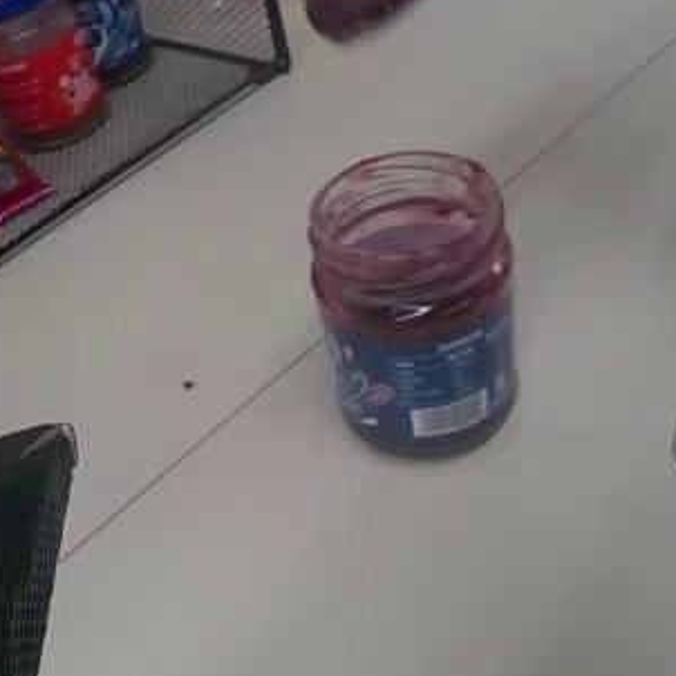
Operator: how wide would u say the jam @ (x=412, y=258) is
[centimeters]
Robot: 5.2
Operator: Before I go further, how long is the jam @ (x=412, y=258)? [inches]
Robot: 3.5
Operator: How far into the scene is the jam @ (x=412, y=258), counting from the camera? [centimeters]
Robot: 22.8
